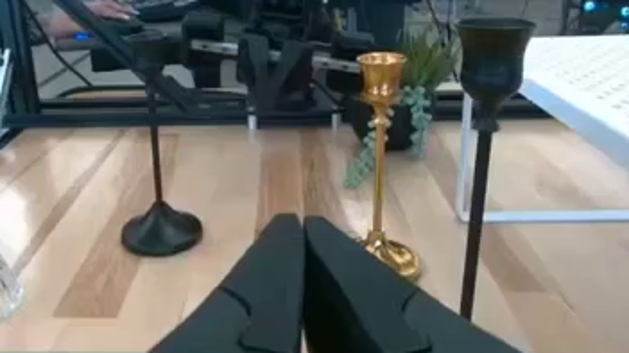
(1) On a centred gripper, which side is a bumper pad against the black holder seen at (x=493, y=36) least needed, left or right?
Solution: left
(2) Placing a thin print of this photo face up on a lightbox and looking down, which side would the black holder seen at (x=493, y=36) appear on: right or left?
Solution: right
